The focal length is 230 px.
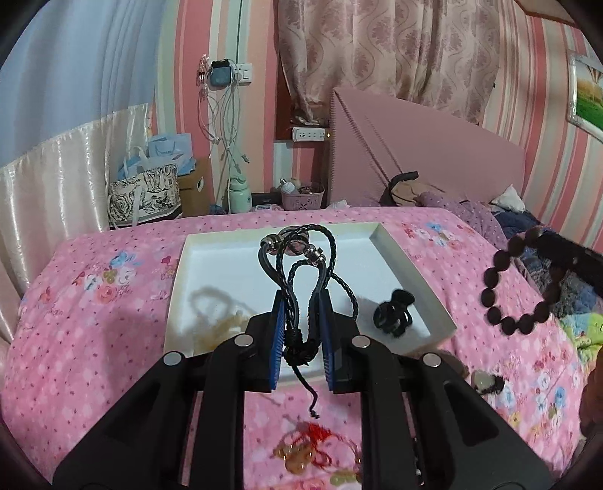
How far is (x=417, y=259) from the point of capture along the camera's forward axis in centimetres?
37.1

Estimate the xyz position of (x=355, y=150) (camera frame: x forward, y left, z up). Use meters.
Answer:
(0.950, -0.239, 0.398)

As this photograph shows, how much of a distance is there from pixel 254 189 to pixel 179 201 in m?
0.45

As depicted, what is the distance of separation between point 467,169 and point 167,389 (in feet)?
5.36

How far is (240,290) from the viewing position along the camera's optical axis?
0.30 m

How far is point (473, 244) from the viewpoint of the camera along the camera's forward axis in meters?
0.43

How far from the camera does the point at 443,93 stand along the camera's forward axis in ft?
3.15

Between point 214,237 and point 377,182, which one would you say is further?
point 377,182

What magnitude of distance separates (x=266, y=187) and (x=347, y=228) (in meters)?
0.78

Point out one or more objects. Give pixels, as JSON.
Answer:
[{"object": "pink floral bedspread", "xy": [94, 302]}]

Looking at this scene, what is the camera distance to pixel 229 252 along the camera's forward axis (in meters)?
0.36

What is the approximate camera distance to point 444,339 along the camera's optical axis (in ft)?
0.73

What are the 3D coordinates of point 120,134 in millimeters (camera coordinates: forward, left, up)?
(565, 628, 371)

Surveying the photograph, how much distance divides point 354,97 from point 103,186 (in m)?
0.98

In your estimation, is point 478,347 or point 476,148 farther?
point 476,148

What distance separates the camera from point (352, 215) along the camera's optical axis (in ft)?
1.55

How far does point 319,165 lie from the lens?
1.09 metres

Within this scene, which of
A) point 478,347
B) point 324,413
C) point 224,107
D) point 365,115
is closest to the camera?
point 324,413
